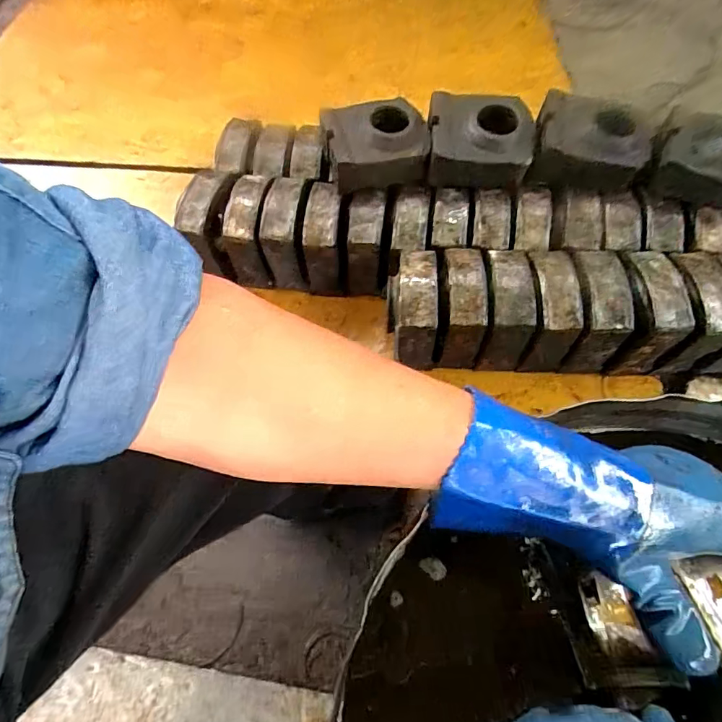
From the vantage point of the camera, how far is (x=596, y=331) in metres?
0.764

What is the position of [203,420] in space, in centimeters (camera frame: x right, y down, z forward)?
(-7.5, 2.8, 22.8)

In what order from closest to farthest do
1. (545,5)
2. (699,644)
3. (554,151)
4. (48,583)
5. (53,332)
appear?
(53,332), (699,644), (48,583), (554,151), (545,5)

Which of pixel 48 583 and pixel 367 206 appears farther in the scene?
pixel 367 206

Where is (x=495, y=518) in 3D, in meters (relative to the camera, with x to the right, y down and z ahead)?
(0.082, 0.096, 0.292)

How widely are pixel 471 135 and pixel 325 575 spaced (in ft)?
2.571

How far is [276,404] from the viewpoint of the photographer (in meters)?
0.231

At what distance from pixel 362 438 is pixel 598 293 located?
66.0 cm

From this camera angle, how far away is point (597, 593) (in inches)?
16.15

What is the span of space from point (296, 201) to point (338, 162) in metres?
0.105

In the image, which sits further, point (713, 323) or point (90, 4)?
point (90, 4)

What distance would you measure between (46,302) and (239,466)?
11.9 cm

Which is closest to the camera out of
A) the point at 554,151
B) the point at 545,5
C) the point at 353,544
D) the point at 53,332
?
the point at 53,332

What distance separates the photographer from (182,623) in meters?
0.718

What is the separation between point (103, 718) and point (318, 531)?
1.247ft

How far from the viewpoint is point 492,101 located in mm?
889

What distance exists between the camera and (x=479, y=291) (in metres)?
0.792

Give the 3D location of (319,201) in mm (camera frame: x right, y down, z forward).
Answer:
(-78, -299, 898)

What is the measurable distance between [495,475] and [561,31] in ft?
5.298

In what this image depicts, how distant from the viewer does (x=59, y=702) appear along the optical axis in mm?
677

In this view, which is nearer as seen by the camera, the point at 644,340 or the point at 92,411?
the point at 92,411

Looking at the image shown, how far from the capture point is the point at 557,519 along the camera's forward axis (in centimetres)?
27.8

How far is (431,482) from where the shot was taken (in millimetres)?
278
